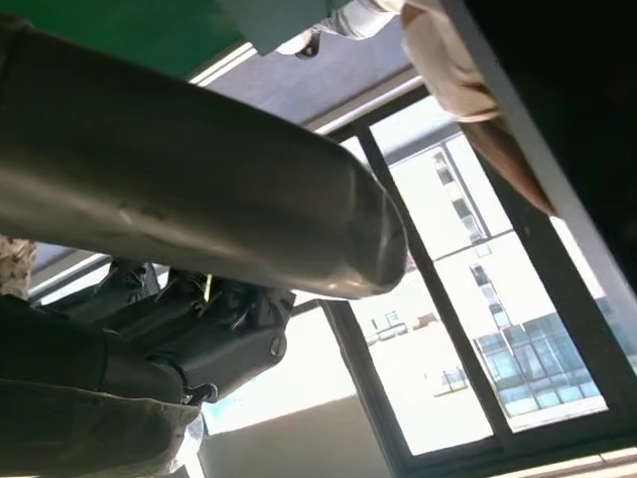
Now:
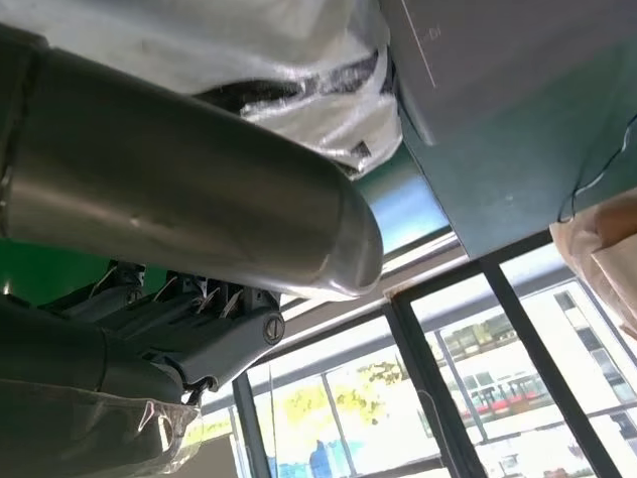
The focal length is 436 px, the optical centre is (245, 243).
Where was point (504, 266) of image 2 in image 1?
[374, 129]
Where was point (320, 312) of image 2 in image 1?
hidden
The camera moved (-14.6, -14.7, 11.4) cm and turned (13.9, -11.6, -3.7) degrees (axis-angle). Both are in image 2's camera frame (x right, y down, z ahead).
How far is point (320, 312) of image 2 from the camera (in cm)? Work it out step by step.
Match in image 1: hidden, so can't triangulate
Depth ~ 322.3 cm
